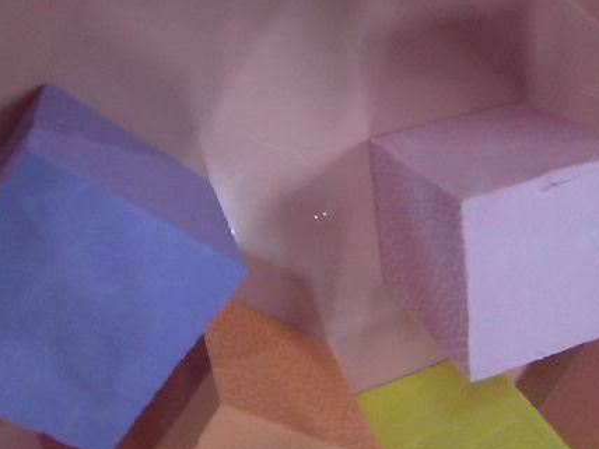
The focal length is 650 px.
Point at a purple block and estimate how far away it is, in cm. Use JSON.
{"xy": [88, 260], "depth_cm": 14.8}
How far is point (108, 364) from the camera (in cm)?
15.7
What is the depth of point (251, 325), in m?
0.225
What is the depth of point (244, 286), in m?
0.234
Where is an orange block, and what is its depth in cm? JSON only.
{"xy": [261, 396], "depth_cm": 18.5}
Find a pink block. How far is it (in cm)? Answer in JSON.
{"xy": [512, 207], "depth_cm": 18.0}
